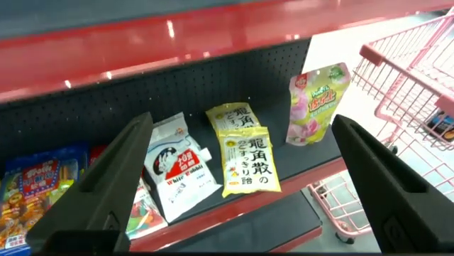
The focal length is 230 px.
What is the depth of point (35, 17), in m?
0.182
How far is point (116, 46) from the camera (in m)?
0.185
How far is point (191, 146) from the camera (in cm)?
55.2
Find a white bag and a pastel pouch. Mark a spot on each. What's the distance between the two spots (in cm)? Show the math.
White bag: at (177, 171), depth ≈ 51.9 cm
Pastel pouch: at (317, 103), depth ≈ 54.6 cm
Offset in the image plane ≈ 35.8 cm
Depth offset = 54.6 − 51.9 = 2.7 cm
Total distance = √(offset in the image plane² + depth offset²) = √(35.8² + 2.7²) = 35.9 cm
